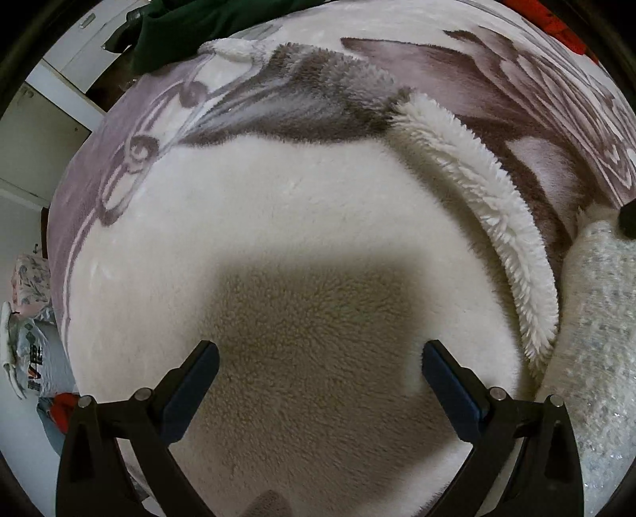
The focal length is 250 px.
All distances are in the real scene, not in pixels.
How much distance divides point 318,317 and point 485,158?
0.365 feet

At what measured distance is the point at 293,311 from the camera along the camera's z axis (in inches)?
4.55

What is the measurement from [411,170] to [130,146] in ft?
0.979

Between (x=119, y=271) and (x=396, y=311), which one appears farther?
(x=119, y=271)

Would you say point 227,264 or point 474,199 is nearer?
point 474,199

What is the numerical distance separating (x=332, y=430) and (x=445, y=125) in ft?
0.517

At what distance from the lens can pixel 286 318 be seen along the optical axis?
0.379 ft

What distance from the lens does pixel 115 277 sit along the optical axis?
148mm

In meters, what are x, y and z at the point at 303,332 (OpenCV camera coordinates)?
(-0.009, 0.028, 0.113)

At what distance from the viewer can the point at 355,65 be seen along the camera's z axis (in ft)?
0.352

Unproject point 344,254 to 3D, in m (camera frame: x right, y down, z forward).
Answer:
(0.011, -0.008, 0.116)

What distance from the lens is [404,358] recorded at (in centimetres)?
10.2

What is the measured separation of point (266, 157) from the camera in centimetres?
13.6

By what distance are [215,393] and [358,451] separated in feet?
0.269

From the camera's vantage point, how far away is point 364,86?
106mm

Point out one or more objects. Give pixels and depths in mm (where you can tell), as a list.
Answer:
- plush floral blanket (278, 207): 128 mm
- long shaggy strip (489, 207): 88 mm
- dark green garment (190, 28)
- red cloth (557, 24)

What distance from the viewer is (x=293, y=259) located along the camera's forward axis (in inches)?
4.74
